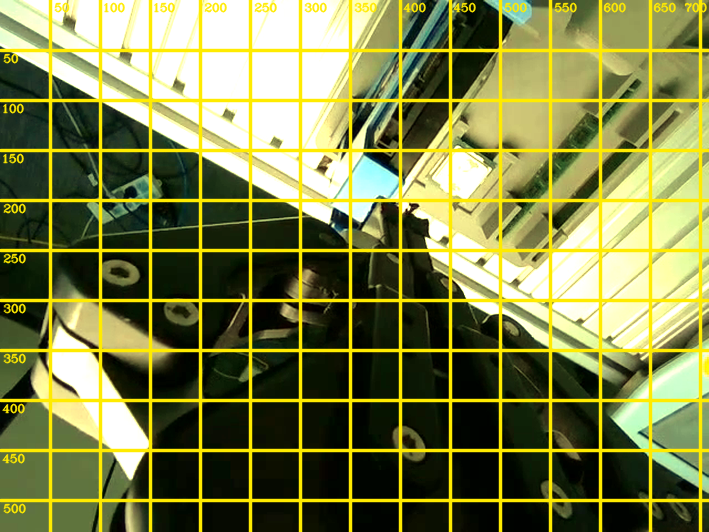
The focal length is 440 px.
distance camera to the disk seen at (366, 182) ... 180 millimeters
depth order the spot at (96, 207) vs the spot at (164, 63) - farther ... The spot at (96, 207)
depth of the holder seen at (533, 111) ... 306 millimeters
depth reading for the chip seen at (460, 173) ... 320 millimeters
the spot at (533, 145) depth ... 319 millimeters
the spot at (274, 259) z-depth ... 100 millimeters
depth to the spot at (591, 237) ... 362 millimeters
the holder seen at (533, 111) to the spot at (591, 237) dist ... 125 millimeters
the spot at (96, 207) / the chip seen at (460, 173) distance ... 1243 millimeters
